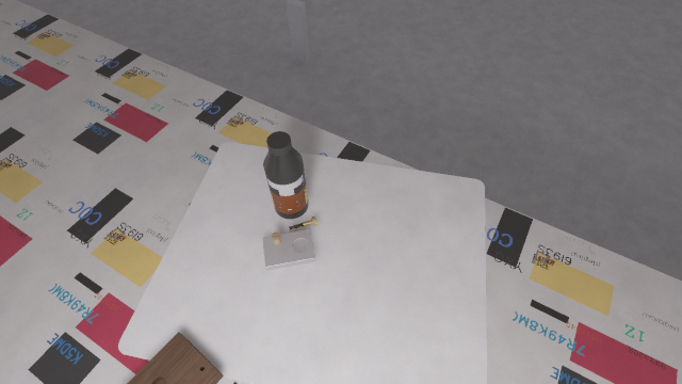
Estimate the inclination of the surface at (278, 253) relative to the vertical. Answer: Approximately 90°.
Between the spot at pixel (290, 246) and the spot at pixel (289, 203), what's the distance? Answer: Approximately 61 millimetres.
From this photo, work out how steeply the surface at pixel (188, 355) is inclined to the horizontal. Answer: Approximately 0°.
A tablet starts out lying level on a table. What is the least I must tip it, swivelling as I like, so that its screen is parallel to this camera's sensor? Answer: Approximately 36°.
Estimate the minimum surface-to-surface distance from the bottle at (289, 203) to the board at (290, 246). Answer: Approximately 29 millimetres.
